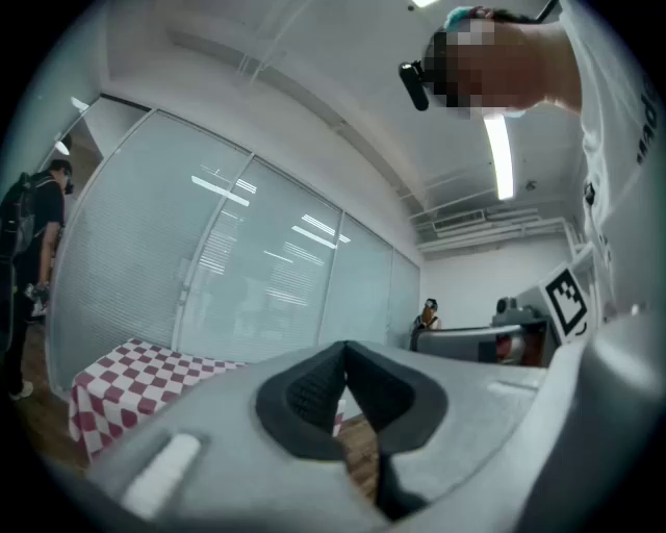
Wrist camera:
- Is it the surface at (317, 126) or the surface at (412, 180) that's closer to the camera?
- the surface at (317, 126)
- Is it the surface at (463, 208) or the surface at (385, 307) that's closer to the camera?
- the surface at (385, 307)
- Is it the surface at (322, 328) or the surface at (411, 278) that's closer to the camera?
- the surface at (322, 328)
